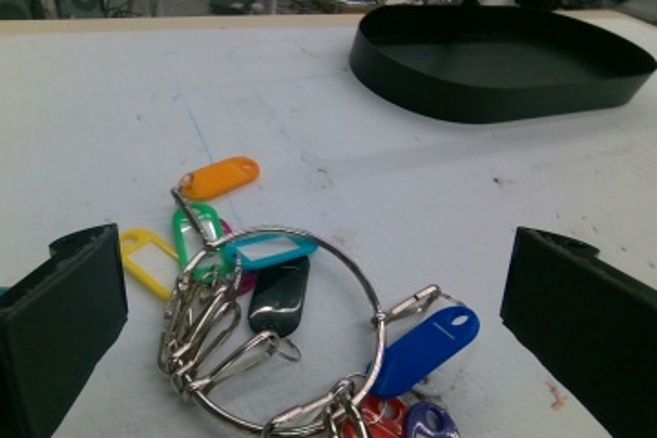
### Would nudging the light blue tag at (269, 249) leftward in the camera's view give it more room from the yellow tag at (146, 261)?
no

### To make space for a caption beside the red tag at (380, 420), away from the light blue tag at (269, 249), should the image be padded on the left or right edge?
right

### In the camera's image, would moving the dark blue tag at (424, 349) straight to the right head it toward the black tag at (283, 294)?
no

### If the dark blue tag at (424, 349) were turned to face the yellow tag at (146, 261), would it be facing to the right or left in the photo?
left

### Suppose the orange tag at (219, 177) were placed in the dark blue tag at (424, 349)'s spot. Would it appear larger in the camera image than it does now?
yes

